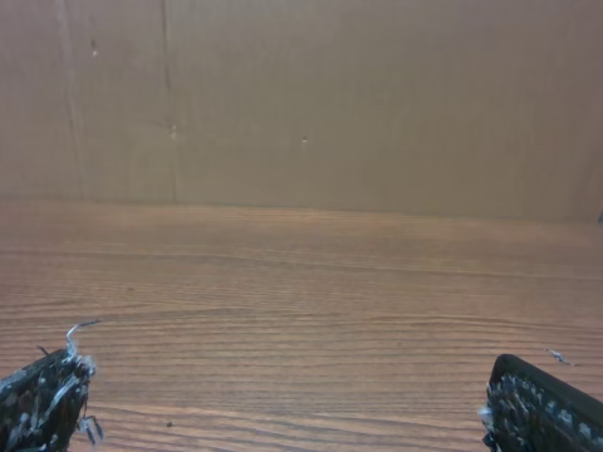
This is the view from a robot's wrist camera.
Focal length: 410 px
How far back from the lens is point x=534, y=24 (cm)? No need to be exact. Depth: 51 cm.
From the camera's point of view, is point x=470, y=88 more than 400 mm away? Yes.
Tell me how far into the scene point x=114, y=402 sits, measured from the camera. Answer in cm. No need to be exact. Depth: 30 cm.
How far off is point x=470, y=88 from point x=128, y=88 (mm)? Approximately 467 mm.
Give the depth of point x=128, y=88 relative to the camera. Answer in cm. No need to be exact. Point x=128, y=88 sits about 56 cm away.
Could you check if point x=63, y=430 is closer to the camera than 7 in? Yes.
